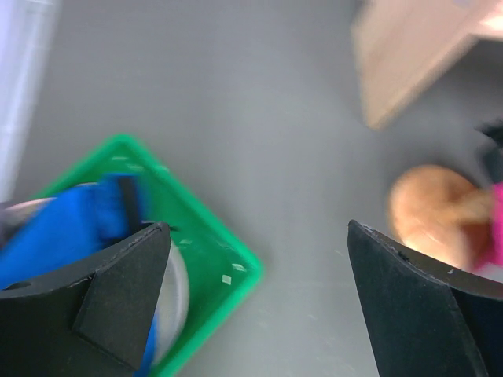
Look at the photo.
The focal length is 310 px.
How far sideways must you move the gripper to be aligned with the green tray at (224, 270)? A rough figure will do. Answer: Left by 4 centimetres.
How far must you still advance to be level with the green tray? A rough figure will do. Answer: 9 centimetres.
